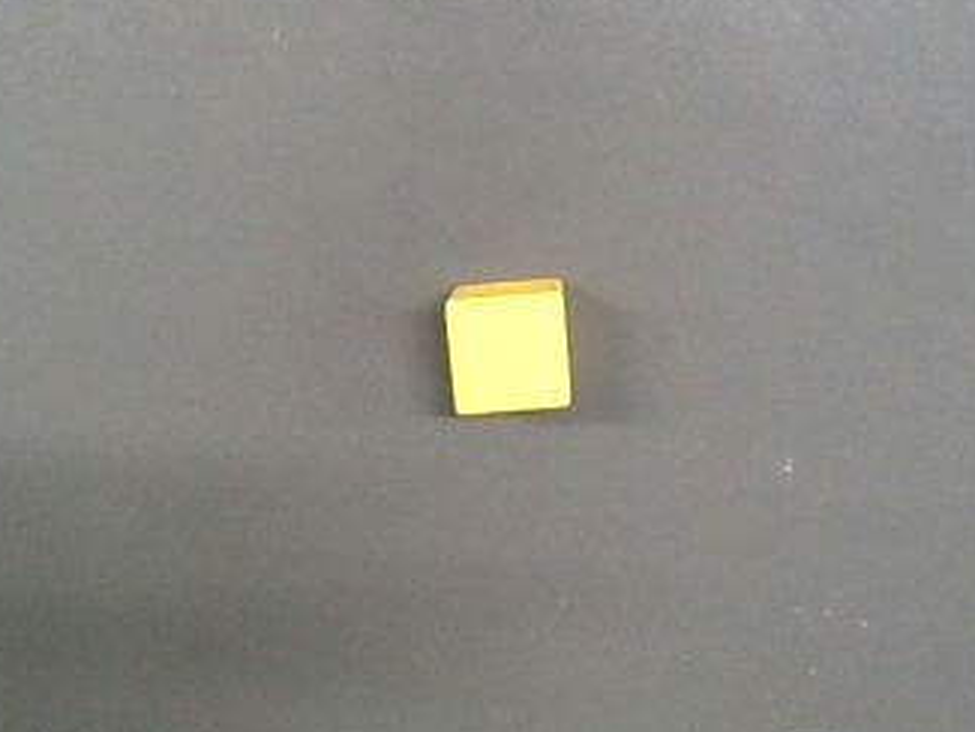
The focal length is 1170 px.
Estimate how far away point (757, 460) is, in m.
0.551
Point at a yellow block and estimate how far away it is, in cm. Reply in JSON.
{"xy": [505, 325], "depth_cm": 49.5}
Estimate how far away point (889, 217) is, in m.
0.528
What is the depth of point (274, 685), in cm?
58.3
